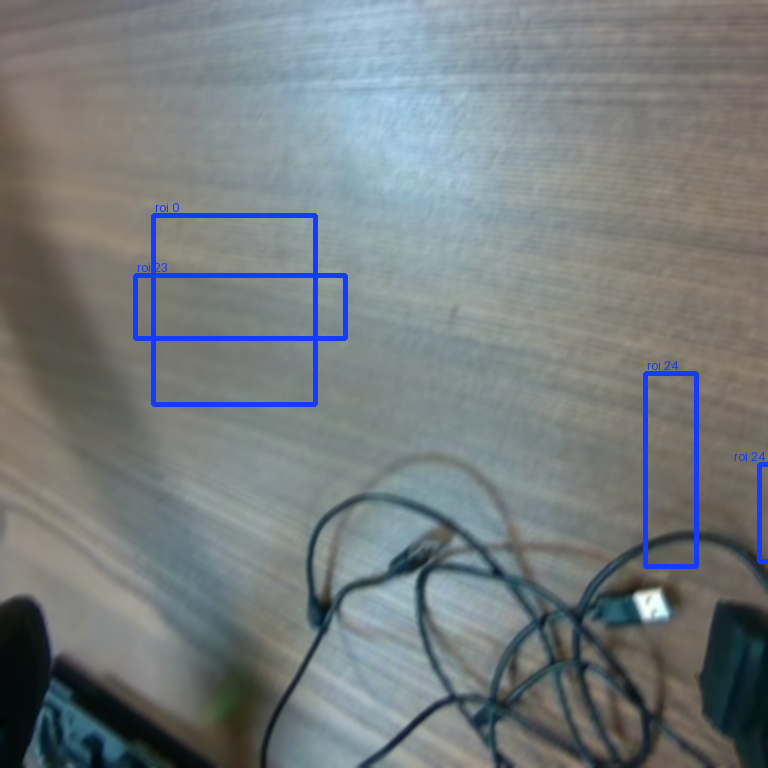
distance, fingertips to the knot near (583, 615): 10 in
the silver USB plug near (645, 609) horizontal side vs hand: right
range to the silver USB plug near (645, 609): 11 in
